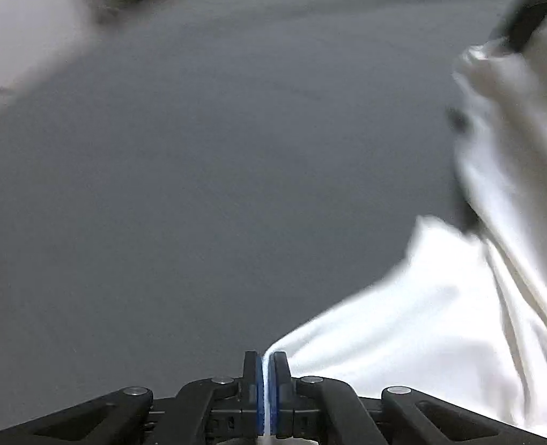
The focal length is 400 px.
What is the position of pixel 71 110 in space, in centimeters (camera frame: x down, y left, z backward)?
(-10.6, 18.3, -32.6)

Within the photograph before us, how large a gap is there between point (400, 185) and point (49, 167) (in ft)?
0.808

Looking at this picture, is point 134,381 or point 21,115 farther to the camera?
point 21,115

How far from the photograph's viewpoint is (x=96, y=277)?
190 millimetres

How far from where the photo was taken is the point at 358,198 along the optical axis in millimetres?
191

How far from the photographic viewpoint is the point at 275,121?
0.239 metres

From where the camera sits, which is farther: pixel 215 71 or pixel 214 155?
pixel 215 71

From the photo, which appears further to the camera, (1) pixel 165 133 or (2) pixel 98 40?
(2) pixel 98 40

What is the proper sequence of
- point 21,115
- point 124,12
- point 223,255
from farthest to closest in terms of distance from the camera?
point 124,12 > point 21,115 > point 223,255

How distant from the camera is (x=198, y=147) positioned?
0.237m

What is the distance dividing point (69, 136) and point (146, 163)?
4.26 inches

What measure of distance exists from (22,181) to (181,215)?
6.62 inches

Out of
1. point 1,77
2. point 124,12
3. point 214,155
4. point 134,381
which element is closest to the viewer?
point 134,381

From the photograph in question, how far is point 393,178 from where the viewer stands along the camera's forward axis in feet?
0.646

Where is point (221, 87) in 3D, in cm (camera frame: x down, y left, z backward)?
(-9.8, 3.7, -27.9)

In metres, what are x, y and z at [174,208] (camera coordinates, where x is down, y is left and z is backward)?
(-0.008, 0.052, -0.209)

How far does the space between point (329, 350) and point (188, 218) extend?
99 mm

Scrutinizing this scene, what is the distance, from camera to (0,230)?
0.791ft

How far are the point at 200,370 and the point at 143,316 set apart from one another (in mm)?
40

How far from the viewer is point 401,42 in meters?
0.289

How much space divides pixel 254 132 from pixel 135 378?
0.497ft

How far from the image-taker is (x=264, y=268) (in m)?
0.173

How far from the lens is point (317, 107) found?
0.242 m
